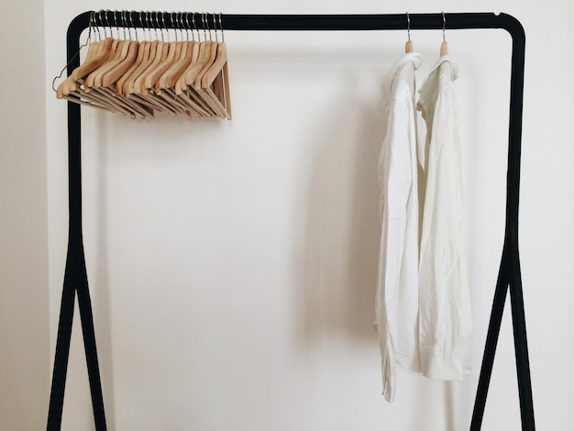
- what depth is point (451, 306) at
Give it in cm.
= 99
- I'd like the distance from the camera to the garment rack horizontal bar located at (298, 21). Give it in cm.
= 107
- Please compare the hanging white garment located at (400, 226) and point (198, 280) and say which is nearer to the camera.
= hanging white garment located at (400, 226)
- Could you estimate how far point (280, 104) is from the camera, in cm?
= 137
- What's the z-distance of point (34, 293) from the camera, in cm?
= 136
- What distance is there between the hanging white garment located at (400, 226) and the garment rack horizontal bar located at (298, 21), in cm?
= 52
